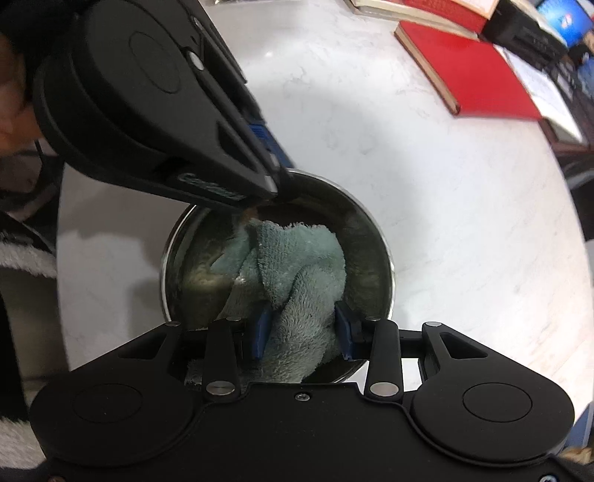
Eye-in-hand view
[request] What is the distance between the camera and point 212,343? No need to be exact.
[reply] 8 cm
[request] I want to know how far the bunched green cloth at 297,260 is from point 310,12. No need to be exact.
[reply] 31 cm
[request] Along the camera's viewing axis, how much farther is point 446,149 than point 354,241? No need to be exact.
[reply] 9 cm
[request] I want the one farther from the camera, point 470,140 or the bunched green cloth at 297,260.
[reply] point 470,140
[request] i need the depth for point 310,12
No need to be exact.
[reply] 25 cm
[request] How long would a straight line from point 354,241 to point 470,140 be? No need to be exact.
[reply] 21 cm
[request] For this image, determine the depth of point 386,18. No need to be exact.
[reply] 24 cm
